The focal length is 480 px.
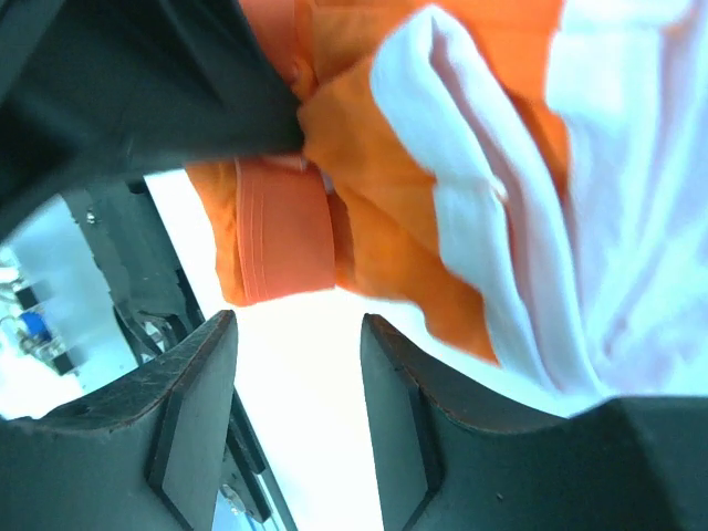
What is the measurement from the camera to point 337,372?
0.231m

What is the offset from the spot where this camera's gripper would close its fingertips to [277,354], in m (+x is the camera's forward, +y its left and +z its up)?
(0.116, 0.025, -0.031)

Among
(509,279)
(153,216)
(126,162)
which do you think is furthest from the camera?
(153,216)

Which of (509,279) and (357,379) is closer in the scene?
(509,279)

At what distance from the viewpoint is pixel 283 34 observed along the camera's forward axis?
0.453 feet

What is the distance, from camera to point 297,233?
14.9 cm

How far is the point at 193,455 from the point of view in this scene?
88mm

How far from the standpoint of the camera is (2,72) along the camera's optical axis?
62 millimetres

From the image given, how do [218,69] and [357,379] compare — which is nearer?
[218,69]

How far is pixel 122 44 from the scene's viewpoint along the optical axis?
9.6 cm

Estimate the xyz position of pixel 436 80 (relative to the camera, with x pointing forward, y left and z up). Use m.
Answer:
(0.094, -0.016, 0.036)

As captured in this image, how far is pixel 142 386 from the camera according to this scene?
0.277 feet

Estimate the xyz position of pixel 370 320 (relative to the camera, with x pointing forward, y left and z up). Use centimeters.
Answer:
(13.7, -0.4, -1.5)

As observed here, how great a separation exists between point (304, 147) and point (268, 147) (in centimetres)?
1.5

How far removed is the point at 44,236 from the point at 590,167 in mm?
568

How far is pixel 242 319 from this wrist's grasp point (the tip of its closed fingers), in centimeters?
13.3

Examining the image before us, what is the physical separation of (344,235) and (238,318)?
141 mm

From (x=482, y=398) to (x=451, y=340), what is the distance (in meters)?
0.060

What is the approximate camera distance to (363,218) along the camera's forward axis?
0.141m

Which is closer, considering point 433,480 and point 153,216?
point 433,480

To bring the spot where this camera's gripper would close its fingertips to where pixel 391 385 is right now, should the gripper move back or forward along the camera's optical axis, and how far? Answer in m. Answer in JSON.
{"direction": "back", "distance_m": 0.050}

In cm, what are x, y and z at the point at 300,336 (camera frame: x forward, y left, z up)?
(23.9, 2.7, -3.6)

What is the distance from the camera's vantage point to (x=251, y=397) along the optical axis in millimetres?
311

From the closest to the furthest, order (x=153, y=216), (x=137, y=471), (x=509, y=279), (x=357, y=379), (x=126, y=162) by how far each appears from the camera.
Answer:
(x=137, y=471) → (x=126, y=162) → (x=509, y=279) → (x=357, y=379) → (x=153, y=216)

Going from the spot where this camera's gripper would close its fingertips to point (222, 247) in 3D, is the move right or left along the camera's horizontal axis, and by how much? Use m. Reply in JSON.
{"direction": "left", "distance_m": 0.024}

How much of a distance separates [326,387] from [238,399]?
0.118m

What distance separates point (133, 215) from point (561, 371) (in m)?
0.285
